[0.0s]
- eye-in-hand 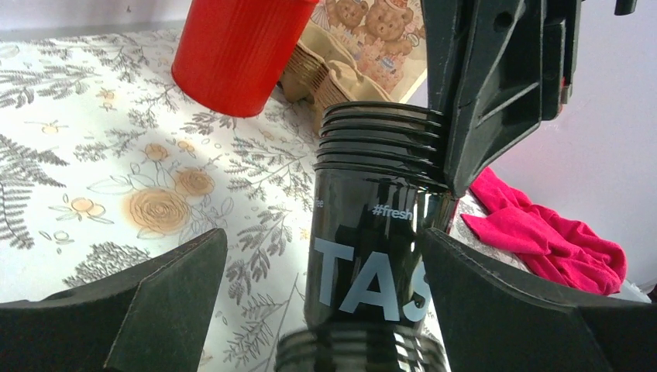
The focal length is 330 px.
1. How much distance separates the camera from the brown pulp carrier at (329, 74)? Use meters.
approximately 0.375 m
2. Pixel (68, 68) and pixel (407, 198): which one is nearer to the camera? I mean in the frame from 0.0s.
pixel (407, 198)
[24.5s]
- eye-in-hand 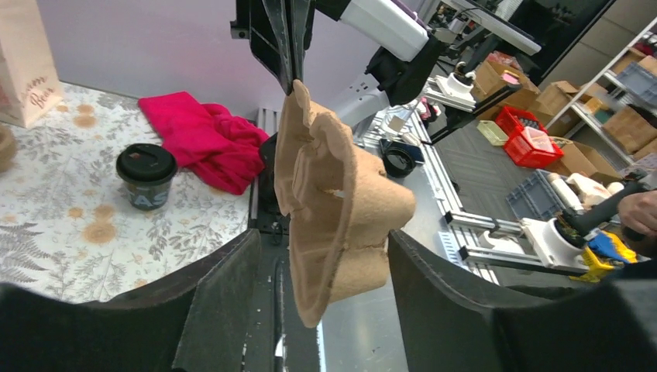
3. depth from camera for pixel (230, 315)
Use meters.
approximately 0.104 m
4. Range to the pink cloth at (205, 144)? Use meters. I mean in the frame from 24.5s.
approximately 0.690 m
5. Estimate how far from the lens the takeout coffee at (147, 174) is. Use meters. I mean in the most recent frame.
approximately 0.518 m
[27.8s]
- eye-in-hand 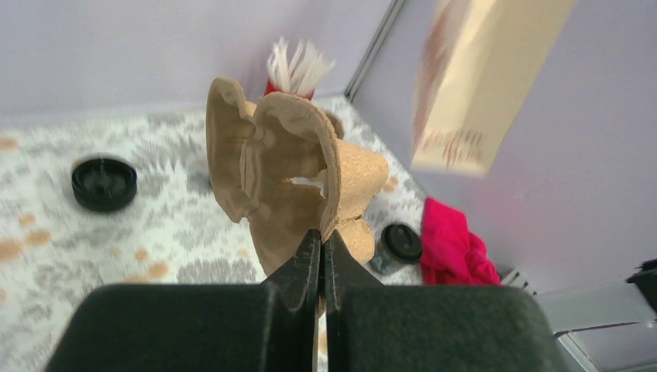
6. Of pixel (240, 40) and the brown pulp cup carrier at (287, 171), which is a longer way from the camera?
pixel (240, 40)
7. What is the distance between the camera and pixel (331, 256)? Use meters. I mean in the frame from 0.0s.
approximately 0.163 m
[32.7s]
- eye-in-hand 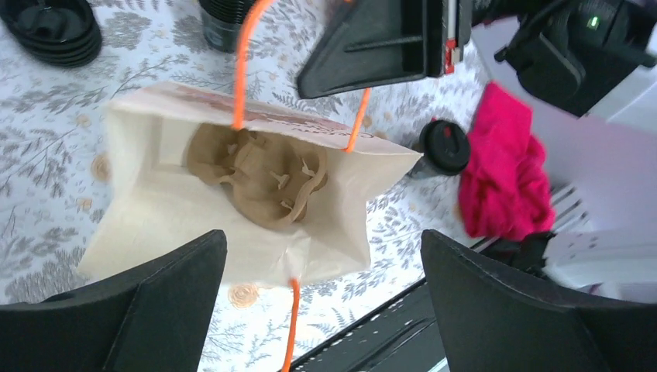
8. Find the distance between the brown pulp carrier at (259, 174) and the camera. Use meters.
approximately 0.379 m
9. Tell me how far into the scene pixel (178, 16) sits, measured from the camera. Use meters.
approximately 0.495 m
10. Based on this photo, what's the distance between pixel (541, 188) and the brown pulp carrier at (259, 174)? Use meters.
approximately 0.506 m
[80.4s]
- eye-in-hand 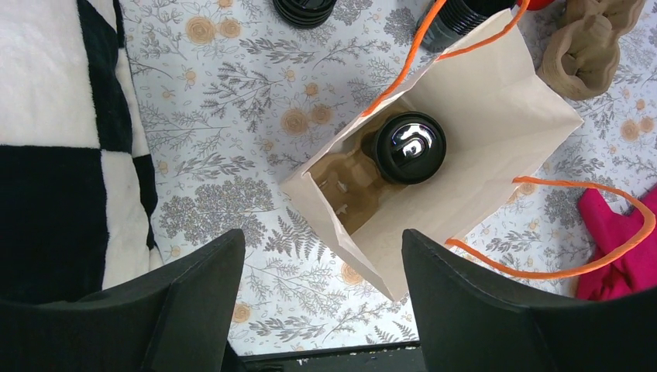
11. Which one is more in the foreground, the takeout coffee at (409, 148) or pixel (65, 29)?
pixel (65, 29)
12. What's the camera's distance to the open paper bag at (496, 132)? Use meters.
approximately 0.332 m
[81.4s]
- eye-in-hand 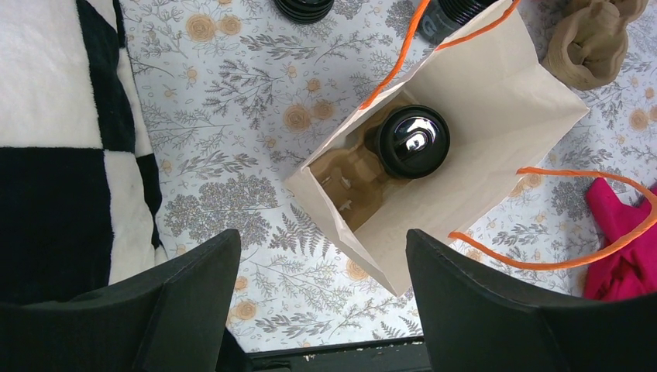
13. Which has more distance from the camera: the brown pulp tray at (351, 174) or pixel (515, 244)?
pixel (515, 244)
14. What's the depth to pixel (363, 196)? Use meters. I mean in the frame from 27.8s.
approximately 0.148 m
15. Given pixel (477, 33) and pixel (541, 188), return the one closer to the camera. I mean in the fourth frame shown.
pixel (541, 188)
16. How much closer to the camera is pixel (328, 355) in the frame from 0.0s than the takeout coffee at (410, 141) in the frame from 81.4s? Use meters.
0.250 m
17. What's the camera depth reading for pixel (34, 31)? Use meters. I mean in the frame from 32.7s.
approximately 0.378 m
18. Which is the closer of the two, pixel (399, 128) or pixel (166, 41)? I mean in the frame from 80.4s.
pixel (399, 128)
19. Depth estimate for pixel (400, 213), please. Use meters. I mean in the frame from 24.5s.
approximately 0.159 m
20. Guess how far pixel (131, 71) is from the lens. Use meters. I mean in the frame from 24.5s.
approximately 0.802 m
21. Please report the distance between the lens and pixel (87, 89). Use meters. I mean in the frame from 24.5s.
approximately 0.736 m
